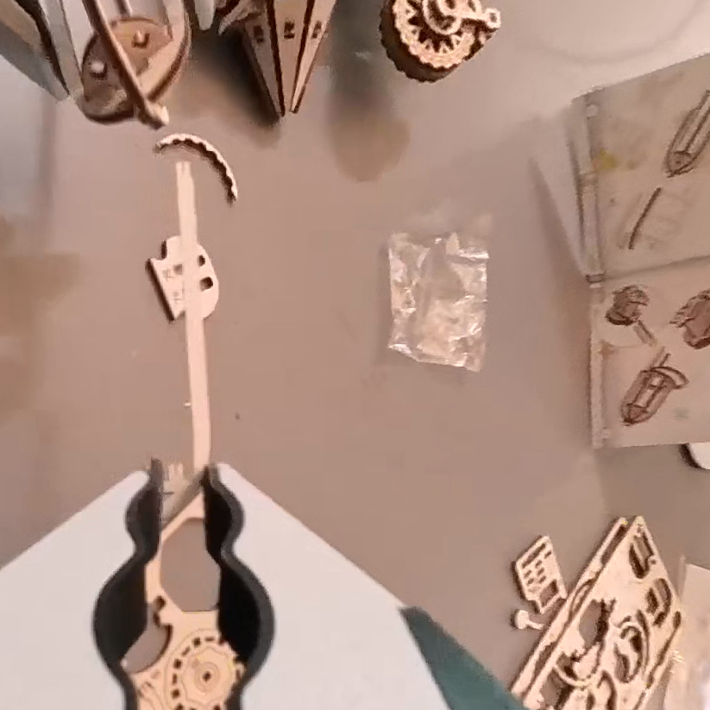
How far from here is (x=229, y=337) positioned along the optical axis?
25.1 centimetres

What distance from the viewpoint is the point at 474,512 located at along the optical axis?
33.2 centimetres

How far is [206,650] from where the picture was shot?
0.221m

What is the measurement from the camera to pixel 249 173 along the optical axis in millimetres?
268

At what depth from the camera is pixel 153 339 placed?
0.754ft

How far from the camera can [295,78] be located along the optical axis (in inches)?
10.43

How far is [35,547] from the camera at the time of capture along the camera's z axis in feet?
0.304
